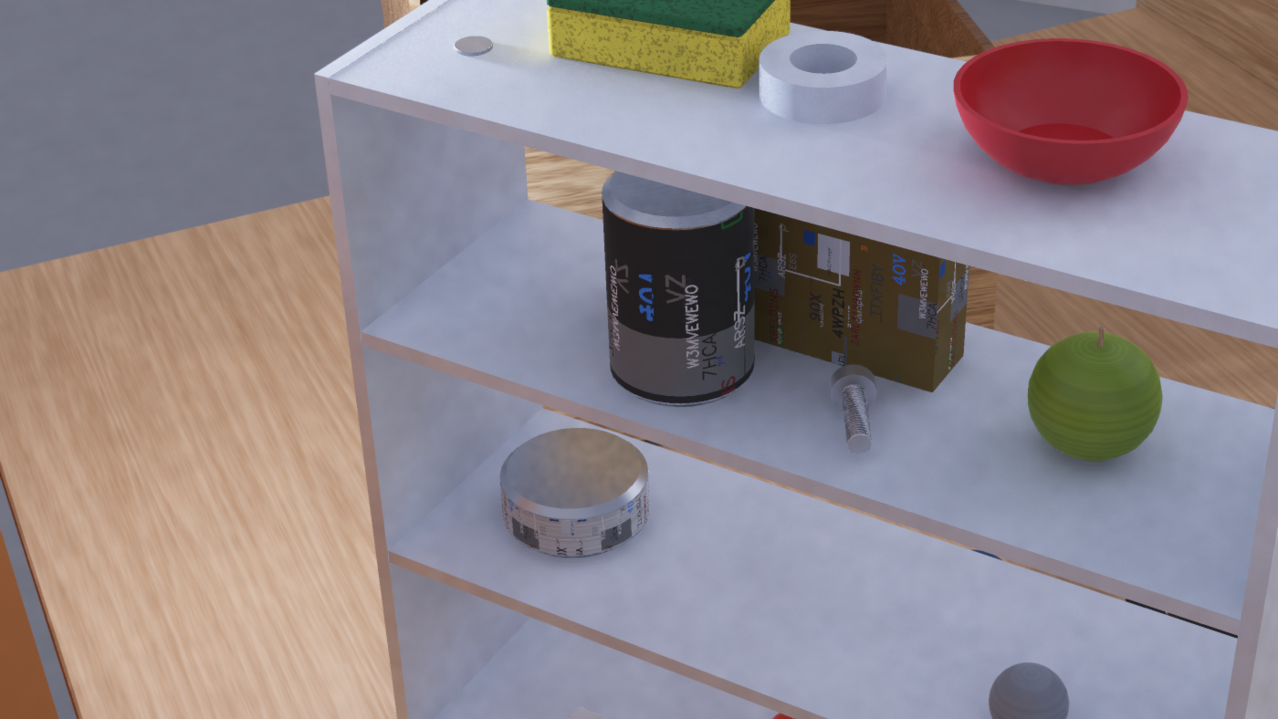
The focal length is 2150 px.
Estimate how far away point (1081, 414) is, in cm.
99.4
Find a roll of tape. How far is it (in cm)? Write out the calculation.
Position in the image: (822, 77)
Edges: (759, 77), (885, 77)
Span in the image = 885 − 759 = 126 px
Actual span ≈ 5.9 cm
Distance from the camera = focal length × actual span / span in the image = 2150 × 5.9 / 126 = 100.7 cm
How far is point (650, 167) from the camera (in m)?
0.98
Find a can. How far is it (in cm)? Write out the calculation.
Position in the image: (575, 492)
Edges: (501, 495), (648, 490)
Span in the image = √((648 − 501)² + (495 − 490)²) = 147 px
Actual span ≈ 8.3 cm
Distance from the camera = focal length × actual span / span in the image = 2150 × 8.3 / 147 = 121.4 cm
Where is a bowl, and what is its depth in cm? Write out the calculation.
Position in the image: (1069, 108)
Edges: (958, 111), (1183, 111)
Span in the image = 1183 − 958 = 225 px
Actual span ≈ 10.1 cm
Distance from the camera = focal length × actual span / span in the image = 2150 × 10.1 / 225 = 96.5 cm
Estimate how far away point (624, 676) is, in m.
1.35
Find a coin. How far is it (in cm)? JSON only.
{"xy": [473, 46], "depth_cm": 107.9}
